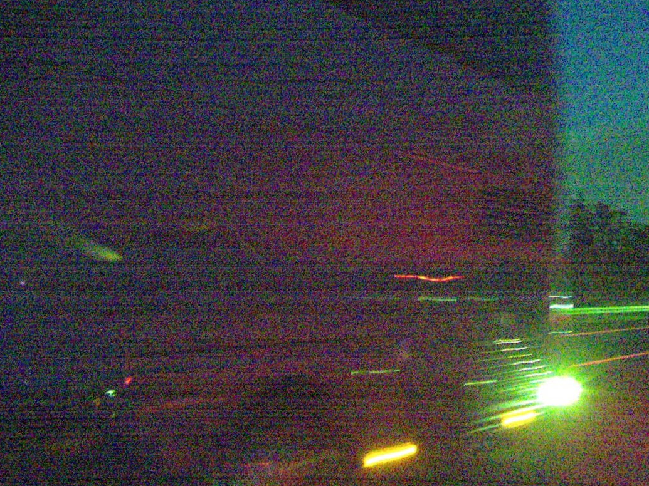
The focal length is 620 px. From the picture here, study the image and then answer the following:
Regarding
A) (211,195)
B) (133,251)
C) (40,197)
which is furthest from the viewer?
(211,195)

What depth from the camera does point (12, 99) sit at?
200cm

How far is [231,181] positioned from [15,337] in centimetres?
113

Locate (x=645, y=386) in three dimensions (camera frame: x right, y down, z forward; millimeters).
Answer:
(4988, 2188, 10392)

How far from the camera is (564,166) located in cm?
525

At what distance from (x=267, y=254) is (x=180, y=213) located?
0.52 meters

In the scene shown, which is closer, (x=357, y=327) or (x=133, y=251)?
(x=133, y=251)

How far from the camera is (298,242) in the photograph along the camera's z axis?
3029mm

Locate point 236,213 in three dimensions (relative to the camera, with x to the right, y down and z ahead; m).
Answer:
(-0.39, -0.12, 2.73)

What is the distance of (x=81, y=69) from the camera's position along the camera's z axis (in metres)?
2.15

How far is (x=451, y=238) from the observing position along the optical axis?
12.9ft

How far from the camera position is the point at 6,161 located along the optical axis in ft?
6.13

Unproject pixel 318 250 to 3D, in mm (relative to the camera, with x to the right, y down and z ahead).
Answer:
(-35, 37, 3124)

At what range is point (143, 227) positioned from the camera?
2.36 m

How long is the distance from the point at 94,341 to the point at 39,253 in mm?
357

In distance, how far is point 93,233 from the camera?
6.91ft

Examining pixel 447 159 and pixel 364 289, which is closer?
pixel 364 289

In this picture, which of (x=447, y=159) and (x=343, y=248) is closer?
(x=343, y=248)

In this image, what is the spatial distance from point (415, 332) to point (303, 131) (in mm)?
1322

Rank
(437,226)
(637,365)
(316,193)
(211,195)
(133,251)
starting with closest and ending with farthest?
1. (133,251)
2. (211,195)
3. (316,193)
4. (437,226)
5. (637,365)

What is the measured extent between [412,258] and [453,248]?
0.42 meters

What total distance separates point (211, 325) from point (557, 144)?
138 inches

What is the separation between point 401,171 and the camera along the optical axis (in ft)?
11.8
